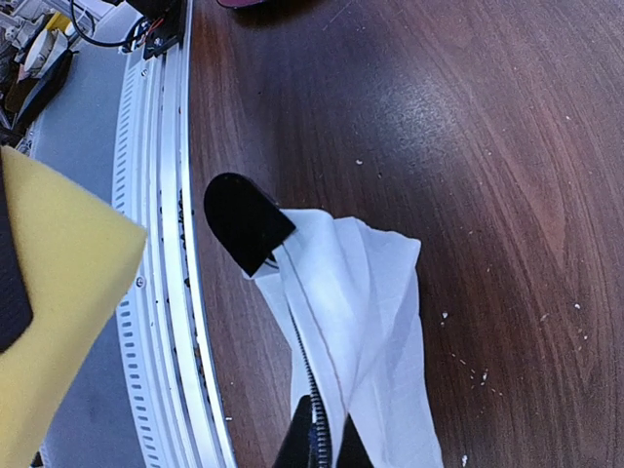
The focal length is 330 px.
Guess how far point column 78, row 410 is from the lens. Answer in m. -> ~0.317 m
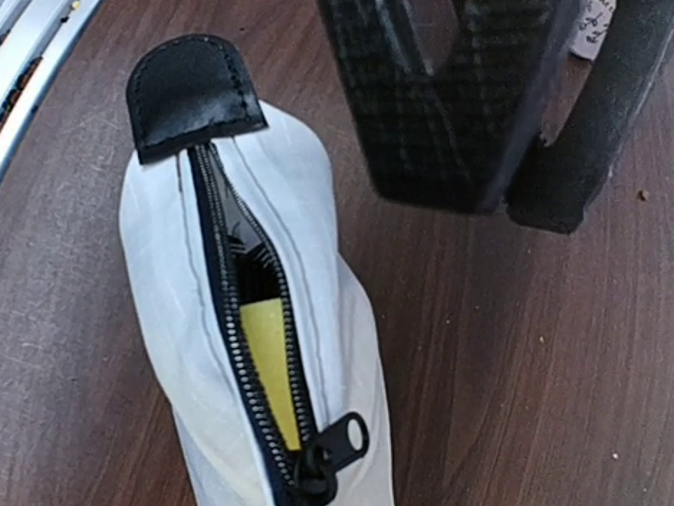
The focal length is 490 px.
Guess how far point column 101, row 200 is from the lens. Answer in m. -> ~0.215 m
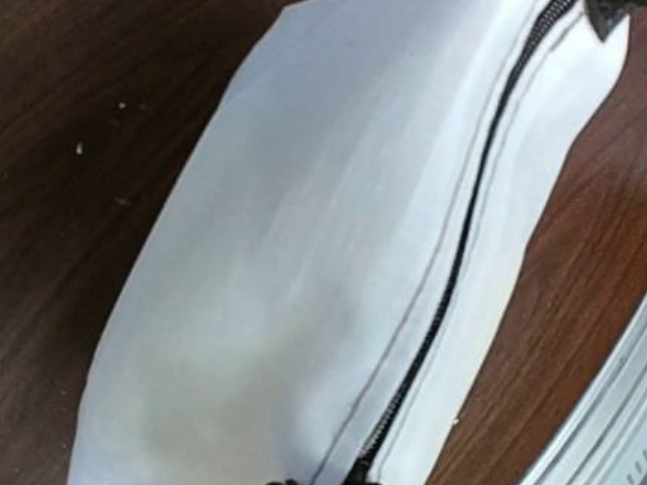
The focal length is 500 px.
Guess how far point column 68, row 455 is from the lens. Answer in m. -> ~0.163 m
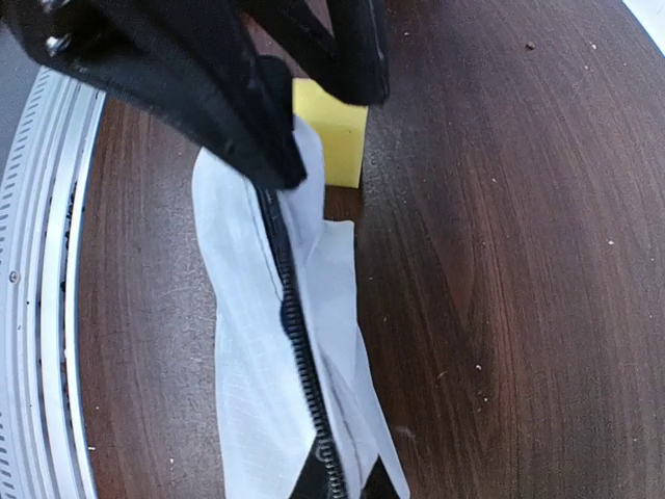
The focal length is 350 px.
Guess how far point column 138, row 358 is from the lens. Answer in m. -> ~0.201 m
